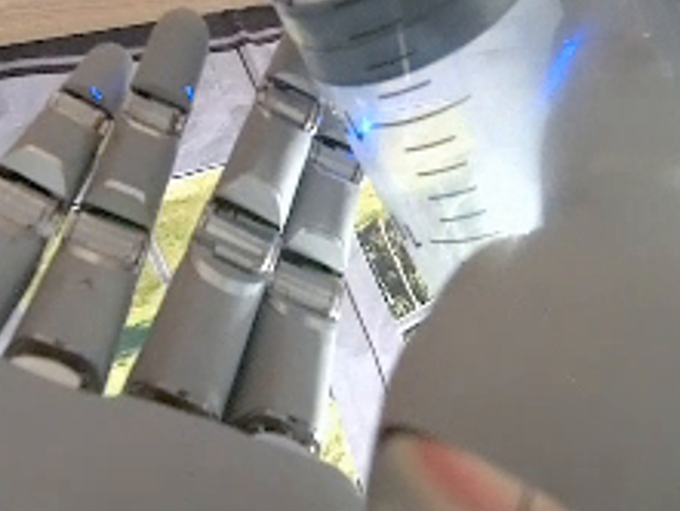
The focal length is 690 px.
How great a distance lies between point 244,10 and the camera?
2.280 feet

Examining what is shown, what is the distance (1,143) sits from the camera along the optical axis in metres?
0.510

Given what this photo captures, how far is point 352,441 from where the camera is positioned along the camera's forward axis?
62.4 centimetres

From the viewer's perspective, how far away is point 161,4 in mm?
595
